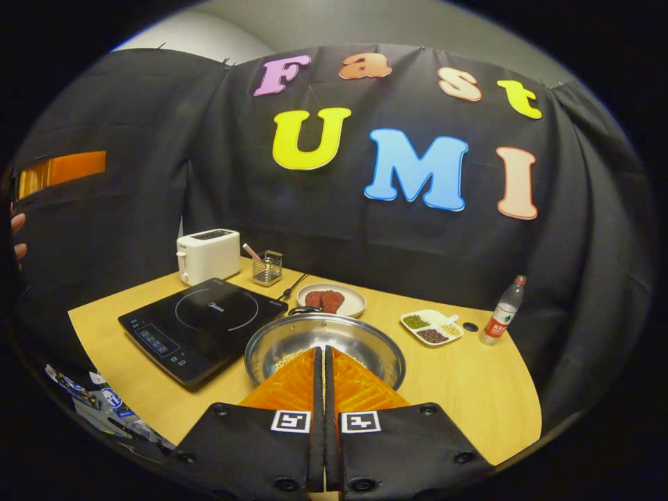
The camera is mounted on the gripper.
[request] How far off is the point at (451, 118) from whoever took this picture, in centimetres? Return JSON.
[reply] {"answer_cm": 59.2}
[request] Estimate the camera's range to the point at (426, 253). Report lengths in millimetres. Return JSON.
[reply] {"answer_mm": 730}
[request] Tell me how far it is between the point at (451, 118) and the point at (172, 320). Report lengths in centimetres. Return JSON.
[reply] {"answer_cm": 105.4}
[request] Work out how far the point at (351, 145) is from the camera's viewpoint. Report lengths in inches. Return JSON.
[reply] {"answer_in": 28.6}
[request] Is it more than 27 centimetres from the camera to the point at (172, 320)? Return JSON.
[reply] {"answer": true}
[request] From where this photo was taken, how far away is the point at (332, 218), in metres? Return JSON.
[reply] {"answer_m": 0.806}
